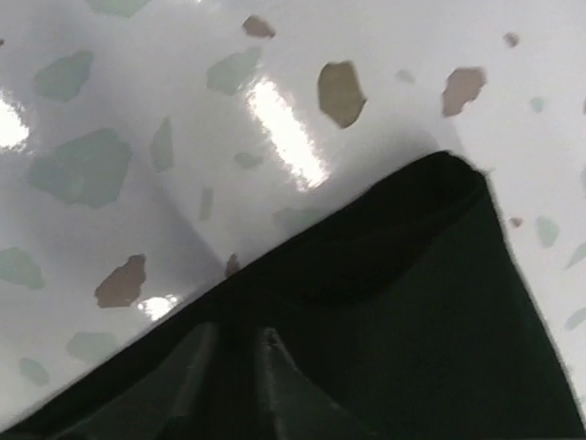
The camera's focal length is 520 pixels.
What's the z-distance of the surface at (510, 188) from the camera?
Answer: 18.0cm
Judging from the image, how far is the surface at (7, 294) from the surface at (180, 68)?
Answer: 8.4cm
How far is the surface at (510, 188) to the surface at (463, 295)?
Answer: 3.9cm
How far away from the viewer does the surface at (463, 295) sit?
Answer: 17.8cm
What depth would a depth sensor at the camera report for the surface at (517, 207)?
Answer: 18.3cm
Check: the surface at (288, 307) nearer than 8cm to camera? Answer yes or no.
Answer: No
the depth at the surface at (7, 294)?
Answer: 14.9cm
